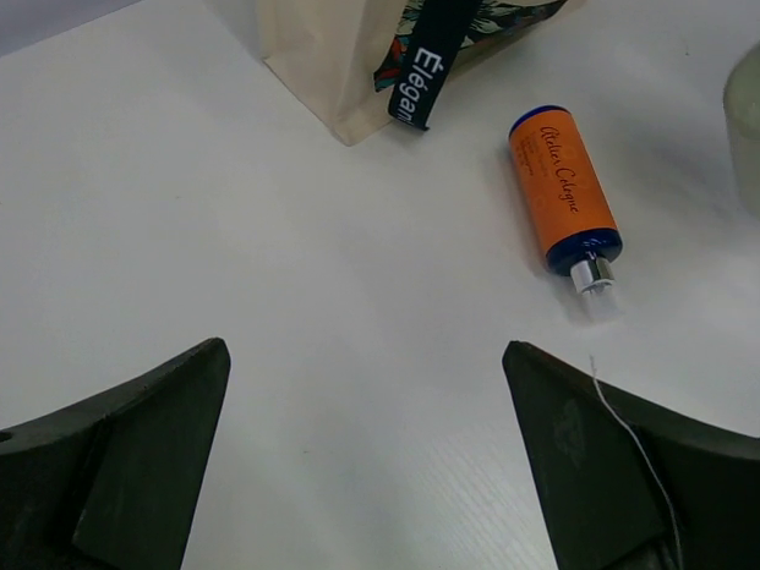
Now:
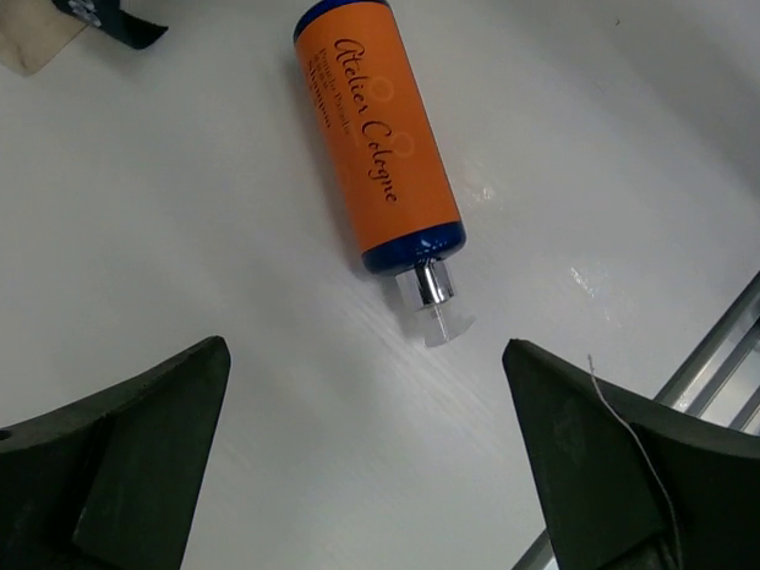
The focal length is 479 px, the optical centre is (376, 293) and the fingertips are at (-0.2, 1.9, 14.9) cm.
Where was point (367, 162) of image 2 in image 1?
[558, 190]
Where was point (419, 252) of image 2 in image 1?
[587, 244]
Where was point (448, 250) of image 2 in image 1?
[609, 248]
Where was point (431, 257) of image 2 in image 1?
[595, 251]
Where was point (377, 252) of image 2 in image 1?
[559, 246]
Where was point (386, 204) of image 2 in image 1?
[570, 214]
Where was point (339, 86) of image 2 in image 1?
[542, 150]
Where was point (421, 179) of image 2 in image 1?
[593, 201]
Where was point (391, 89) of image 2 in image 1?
[574, 153]
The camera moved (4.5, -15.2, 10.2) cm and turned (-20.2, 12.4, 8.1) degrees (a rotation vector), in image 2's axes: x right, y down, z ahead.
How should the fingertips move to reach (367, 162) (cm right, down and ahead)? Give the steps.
In image 1: (558, 190)
Lens distortion: small
With the camera's turn undone = (558, 190) rotated by (20.2, -12.4, -8.1) degrees = (435, -19)
Parallax in y = -19 - 162 = -181 px
Pixels from centre = -19 - 293 = -312 px
Depth = (focal length * move down - pixels from centre * move ahead) / parallax = (479 * (-15.2) - (-312) * 10.2) / (-181) = (-7280.8 - (-3182.4)) / (-181) = -4098.4 / (-181) = 22.6 cm
Right of the camera = (x - centre x) * depth / focal length = (367 - 376) * 22.6 / 479 = -0.4 cm
Down from the camera = (y - centre y) * depth / focal length = (162 - 293) * 22.6 / 479 = -6.2 cm
Offset = (right, down, depth) - fingertips = (-0.4, -6.2, 22.6) - (-0.2, 1.9, 14.9) = (-0.2, -8.1, 7.7) cm
If I closed now, would that point be between the fingertips? no
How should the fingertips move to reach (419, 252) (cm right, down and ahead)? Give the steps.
In image 1: (587, 244)
Lens distortion: small
With the camera's turn undone = (587, 244) rotated by (20.2, -12.4, -8.1) degrees = (467, 45)
Parallax in y = 45 - 252 = -207 px
Pixels from centre = 45 - 293 = -248 px
Depth = (focal length * move down - pixels from centre * move ahead) / parallax = (479 * (-15.2) - (-248) * 10.2) / (-207) = (-7280.8 - (-2529.6)) / (-207) = -4751.2 / (-207) = 23.0 cm
Right of the camera = (x - centre x) * depth / focal length = (419 - 376) * 23.0 / 479 = 2.1 cm
Down from the camera = (y - centre y) * depth / focal length = (252 - 293) * 23.0 / 479 = -2.0 cm
Offset = (right, down, depth) - fingertips = (2.1, -2.0, 23.0) - (-0.2, 1.9, 14.9) = (2.3, -3.9, 8.1) cm
If I closed now, would that point be between the fingertips? no
